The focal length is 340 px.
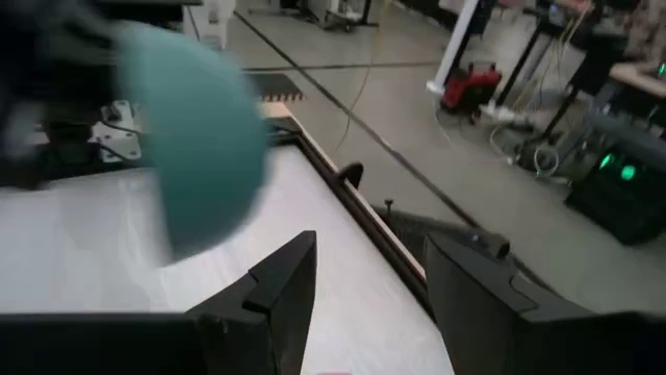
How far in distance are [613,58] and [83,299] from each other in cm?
380.1

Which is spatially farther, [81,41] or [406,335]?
[406,335]

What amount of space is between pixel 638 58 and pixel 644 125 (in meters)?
0.554

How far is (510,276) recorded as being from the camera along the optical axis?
7.1 cm

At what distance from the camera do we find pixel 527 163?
3.088 metres

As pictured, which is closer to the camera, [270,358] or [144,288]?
[270,358]

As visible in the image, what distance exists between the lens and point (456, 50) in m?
3.449

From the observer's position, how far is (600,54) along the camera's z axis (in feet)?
9.389

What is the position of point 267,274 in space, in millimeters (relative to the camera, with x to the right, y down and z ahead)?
(-15, 19, 73)

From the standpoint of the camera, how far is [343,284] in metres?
0.472

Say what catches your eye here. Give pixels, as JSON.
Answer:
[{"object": "green bowl", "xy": [199, 156]}]

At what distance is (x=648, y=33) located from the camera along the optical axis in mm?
2606

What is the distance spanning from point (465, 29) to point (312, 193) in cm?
343.6

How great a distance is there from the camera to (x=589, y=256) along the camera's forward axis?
2227 millimetres

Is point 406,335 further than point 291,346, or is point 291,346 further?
point 406,335

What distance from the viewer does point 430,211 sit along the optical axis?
7.383 ft

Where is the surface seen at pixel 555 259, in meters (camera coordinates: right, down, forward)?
(1.416, 0.462, 2.138)

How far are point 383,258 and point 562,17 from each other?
3.467 meters
